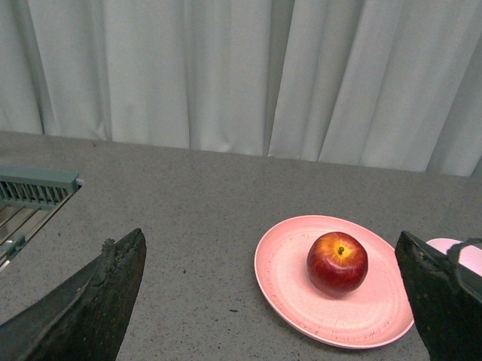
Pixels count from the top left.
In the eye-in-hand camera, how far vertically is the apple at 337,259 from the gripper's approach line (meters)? Down: 0.207 meters.
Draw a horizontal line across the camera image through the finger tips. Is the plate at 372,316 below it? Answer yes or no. Yes.
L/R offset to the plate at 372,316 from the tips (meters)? Right: 0.163 meters.
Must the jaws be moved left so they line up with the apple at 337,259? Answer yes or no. No.
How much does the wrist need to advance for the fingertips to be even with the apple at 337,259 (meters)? 0.204 meters.
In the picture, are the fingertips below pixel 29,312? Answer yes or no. No.
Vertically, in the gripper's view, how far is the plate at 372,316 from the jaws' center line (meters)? Down: 0.279 meters.
